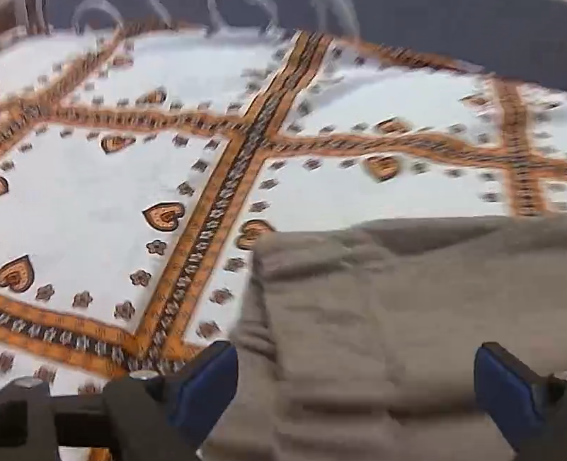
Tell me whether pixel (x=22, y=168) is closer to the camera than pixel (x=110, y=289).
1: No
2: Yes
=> 1
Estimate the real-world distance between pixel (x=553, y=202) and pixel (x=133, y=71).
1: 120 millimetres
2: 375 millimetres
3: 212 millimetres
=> 2
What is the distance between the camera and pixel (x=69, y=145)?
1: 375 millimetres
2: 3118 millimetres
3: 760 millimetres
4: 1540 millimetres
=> 1
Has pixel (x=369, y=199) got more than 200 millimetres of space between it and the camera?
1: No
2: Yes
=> 2
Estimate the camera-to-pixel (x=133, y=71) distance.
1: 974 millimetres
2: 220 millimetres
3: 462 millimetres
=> 3
